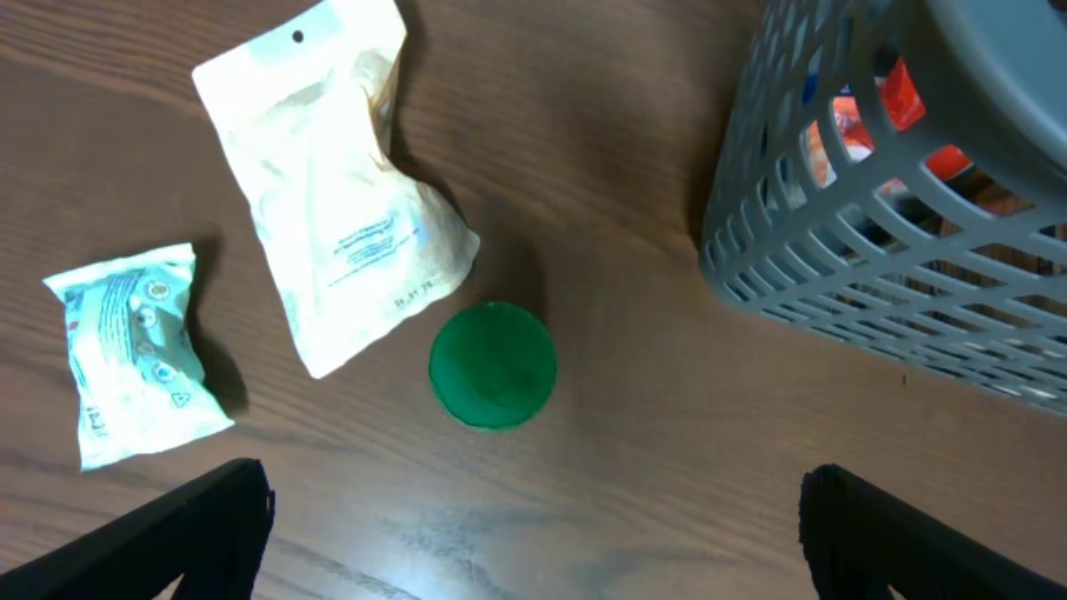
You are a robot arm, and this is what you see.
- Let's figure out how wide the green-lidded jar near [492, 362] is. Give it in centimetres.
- I'd put it at 6.5 centimetres.
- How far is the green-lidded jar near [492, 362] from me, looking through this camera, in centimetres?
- Its depth is about 27.4 centimetres.
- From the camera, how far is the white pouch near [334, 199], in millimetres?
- Somewhere near 335 millimetres.
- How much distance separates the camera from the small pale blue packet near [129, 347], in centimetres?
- 29.2 centimetres from the camera.
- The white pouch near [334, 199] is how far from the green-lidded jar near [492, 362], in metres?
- Close to 0.153 metres.
